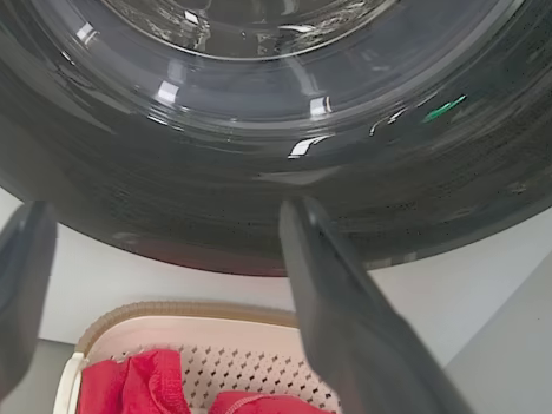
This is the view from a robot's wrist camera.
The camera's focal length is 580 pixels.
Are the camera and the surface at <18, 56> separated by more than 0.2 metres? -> yes
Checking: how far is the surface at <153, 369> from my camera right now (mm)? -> 479 millimetres
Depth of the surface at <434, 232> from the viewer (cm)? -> 40.7 centimetres
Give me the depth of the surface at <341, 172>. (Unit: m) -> 0.392 metres
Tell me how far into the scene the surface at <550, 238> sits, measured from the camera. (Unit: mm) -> 489 millimetres
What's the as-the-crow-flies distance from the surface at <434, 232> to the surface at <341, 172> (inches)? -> 2.8 inches
